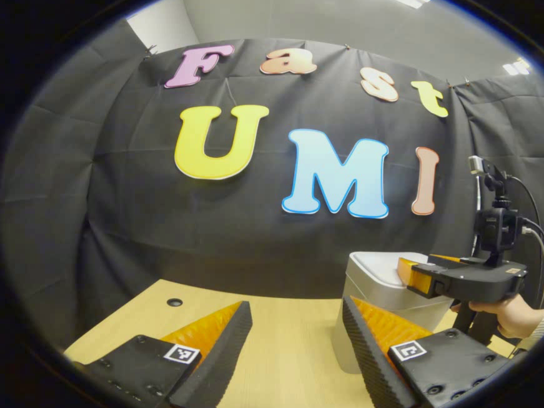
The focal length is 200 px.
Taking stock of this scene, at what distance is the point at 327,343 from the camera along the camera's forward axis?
16.38 inches

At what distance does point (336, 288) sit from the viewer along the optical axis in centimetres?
70.7

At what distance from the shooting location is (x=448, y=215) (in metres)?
0.68

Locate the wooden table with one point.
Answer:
[281, 370]

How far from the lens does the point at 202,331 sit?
92 mm

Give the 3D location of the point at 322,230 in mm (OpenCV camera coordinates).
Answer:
(180, 109, 691)

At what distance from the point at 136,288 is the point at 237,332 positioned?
935mm

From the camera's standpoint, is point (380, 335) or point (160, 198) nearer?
point (380, 335)

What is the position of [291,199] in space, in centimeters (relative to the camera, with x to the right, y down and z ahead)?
(6.6, -1.7, 67.7)

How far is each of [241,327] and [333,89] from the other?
0.89m

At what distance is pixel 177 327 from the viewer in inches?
17.06

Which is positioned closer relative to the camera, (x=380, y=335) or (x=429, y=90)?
(x=380, y=335)

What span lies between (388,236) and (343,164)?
0.37 m

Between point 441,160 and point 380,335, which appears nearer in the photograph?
point 380,335

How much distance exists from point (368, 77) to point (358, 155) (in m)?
0.48

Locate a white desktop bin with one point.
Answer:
[378,297]

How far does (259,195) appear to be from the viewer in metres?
0.69

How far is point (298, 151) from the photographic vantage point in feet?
2.20

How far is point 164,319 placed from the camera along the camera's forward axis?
1.486 feet
